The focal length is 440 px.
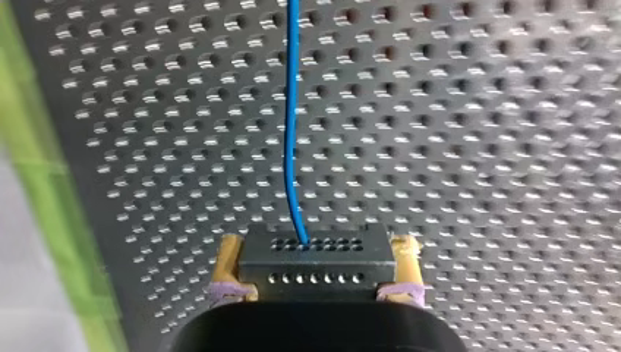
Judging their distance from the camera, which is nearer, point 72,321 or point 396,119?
point 396,119

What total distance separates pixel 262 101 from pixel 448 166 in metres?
0.121

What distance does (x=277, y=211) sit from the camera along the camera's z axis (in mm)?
305

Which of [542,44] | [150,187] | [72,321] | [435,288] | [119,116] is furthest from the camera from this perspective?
[72,321]

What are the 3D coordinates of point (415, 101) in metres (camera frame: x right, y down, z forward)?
(0.059, -0.050, 0.254)

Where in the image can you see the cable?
(290, 110)

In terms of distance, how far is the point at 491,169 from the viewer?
0.888 ft

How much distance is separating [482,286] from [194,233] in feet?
0.700

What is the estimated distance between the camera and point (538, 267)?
0.305m

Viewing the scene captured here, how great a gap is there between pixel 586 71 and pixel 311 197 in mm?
173

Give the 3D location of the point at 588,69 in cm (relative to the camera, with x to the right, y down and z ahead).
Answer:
(14.6, -6.3, 23.5)

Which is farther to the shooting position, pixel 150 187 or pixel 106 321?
pixel 106 321

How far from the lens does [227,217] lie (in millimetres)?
314

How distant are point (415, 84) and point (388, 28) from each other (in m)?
0.034

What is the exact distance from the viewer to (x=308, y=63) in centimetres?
24.8

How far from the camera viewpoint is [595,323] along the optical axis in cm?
32.6

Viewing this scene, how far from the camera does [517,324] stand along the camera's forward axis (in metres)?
0.335

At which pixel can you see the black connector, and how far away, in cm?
(315,247), 11.8 cm

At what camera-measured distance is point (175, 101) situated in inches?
10.59
